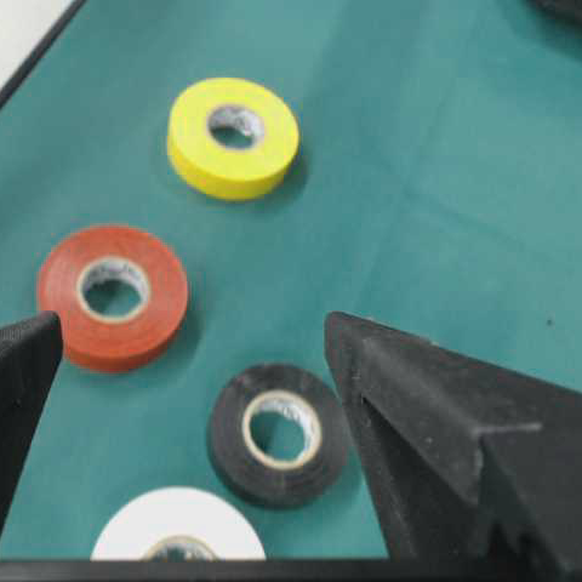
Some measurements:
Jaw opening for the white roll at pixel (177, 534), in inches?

1.0 inches

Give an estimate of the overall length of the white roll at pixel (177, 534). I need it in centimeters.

6.0 centimeters

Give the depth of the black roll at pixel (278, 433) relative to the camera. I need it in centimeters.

37.6 centimeters

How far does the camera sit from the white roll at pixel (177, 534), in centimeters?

33.1 centimeters

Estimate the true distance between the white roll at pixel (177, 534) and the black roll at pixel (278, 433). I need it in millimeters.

74 millimeters

